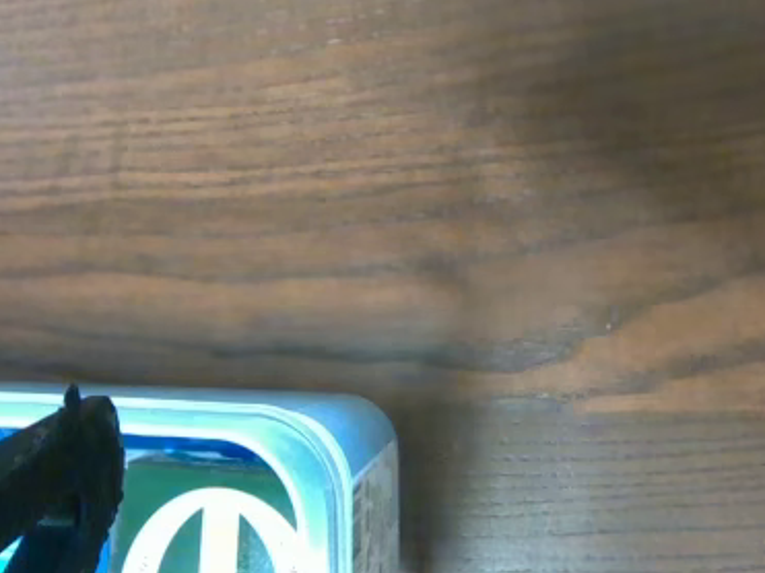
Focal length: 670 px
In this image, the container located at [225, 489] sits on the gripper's left.
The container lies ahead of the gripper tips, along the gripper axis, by 5.4cm.
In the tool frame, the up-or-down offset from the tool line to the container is 6.5cm down.
